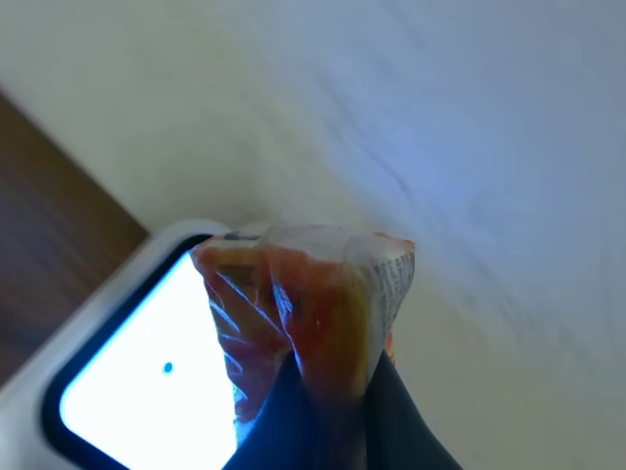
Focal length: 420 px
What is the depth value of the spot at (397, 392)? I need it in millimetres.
73 millimetres
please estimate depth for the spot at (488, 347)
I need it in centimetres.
19.9 centimetres
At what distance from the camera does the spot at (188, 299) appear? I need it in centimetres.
15.0 centimetres
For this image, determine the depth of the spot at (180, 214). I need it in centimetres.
21.3 centimetres
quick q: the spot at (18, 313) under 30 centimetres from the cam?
yes
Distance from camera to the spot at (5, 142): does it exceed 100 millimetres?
yes
